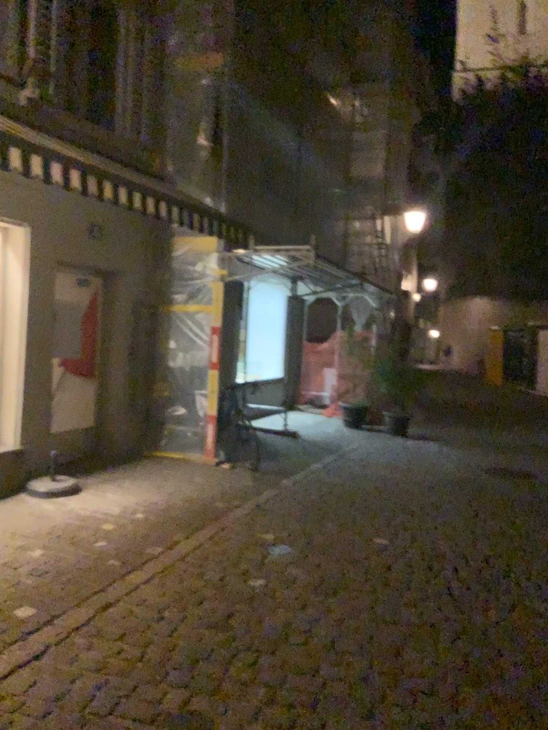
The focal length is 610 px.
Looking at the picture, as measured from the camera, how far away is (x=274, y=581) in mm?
3916

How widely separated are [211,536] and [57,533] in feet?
3.73

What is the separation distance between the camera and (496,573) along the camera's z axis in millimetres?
4137

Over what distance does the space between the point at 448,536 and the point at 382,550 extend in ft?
2.05

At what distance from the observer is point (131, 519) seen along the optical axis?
4.97m

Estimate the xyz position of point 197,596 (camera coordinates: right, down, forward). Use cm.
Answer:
(-45, 143, 366)

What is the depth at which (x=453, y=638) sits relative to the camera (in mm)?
3258

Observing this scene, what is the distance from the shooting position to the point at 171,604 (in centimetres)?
355

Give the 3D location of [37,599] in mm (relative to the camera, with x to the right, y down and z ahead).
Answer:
(-1345, 1381, 3502)

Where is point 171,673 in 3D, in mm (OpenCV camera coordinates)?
(-474, 1476, 2865)

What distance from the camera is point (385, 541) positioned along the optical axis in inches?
186

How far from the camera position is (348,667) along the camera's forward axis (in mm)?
2934

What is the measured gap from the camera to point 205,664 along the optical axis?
2.94 m

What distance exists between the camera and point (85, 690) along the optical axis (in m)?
2.72
